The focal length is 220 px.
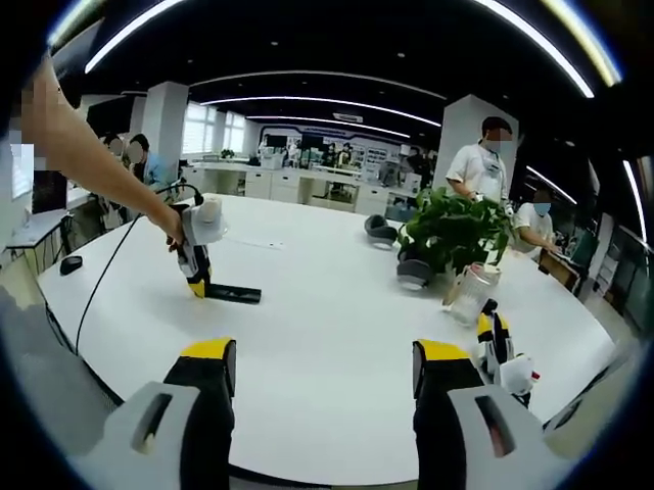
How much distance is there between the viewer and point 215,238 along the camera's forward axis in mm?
331

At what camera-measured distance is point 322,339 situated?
35.0 centimetres

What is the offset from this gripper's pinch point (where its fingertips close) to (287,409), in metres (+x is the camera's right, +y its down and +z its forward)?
(-0.060, 0.158, 0.091)

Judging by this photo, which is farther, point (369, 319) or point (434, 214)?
point (434, 214)

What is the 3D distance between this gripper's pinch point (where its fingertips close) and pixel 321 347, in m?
0.235

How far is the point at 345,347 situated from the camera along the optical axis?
339 mm

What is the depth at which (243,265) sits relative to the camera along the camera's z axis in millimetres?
527

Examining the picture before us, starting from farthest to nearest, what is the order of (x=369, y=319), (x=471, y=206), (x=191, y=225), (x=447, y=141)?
(x=447, y=141) → (x=471, y=206) → (x=369, y=319) → (x=191, y=225)

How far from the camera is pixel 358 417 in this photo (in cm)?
21.8

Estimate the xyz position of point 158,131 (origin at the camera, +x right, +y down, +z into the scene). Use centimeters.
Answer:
(-301.2, -207.6, 261.2)

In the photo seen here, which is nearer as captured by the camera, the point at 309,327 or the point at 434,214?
the point at 309,327

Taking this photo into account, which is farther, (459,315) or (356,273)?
(356,273)

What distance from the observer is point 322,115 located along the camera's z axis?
4.230 metres

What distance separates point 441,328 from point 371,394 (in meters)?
0.241

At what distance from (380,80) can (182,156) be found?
391.3 centimetres

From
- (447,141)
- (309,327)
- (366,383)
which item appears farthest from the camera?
(447,141)

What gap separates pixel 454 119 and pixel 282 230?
9.498 ft

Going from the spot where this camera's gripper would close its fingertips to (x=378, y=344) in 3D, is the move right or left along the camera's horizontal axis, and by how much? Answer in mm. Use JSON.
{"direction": "right", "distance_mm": 84}

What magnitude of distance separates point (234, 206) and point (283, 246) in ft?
1.659

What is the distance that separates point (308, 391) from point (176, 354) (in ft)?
0.695

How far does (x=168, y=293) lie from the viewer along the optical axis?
36.7 cm

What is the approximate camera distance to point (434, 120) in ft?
10.589

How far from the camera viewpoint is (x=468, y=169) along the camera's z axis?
122.7 centimetres

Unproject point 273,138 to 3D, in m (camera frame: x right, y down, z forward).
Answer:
(-1.183, -2.443, 4.381)

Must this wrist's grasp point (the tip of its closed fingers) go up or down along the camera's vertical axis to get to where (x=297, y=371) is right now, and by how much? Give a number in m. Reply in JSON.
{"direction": "down", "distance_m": 0.132}

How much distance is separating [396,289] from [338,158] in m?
4.209

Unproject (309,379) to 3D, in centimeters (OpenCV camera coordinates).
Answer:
(-2.4, 19.4, 27.1)
